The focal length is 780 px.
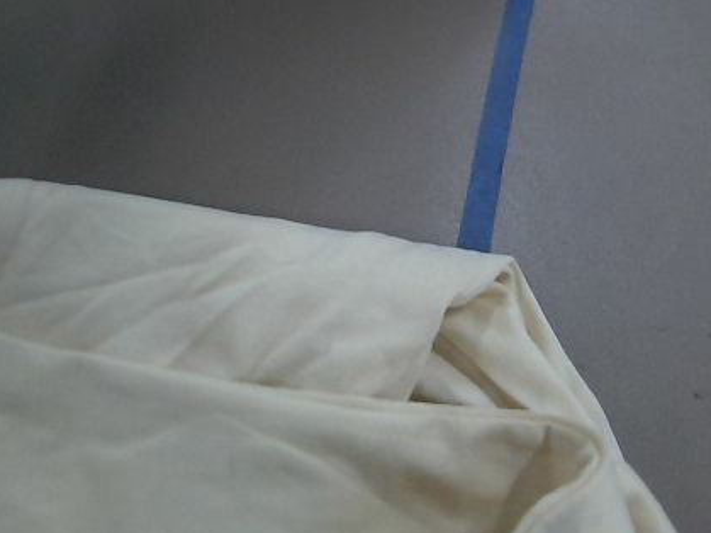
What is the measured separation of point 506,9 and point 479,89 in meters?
0.040

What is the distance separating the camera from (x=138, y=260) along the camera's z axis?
19.4 cm

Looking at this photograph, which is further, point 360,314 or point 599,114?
point 599,114

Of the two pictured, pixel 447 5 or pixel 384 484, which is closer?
pixel 384 484

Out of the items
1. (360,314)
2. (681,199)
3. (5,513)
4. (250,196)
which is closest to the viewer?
(5,513)

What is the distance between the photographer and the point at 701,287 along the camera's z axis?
24.6cm

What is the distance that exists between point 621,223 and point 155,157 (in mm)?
145

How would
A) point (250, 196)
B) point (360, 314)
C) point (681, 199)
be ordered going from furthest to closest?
point (681, 199) > point (250, 196) > point (360, 314)

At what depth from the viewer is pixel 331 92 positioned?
0.790 ft

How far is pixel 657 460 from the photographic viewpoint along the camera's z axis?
0.218m

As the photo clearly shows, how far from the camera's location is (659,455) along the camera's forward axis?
0.219 m

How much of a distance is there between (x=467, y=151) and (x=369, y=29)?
0.174 ft

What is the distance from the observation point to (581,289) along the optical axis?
23.5cm

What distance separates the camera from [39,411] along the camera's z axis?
18.0 cm

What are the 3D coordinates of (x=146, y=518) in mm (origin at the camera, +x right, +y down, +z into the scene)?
(-46, 55, 178)

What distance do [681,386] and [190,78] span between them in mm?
170

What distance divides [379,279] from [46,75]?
11.0cm

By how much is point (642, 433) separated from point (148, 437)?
133mm

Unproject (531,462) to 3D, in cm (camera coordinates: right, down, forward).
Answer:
(4.3, 4.8, 19.4)

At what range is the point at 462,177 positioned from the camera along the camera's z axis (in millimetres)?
241

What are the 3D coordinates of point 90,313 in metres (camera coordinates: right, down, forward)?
(-0.063, 0.011, 0.189)

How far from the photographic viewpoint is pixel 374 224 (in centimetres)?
22.7

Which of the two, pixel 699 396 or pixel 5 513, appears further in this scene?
pixel 699 396
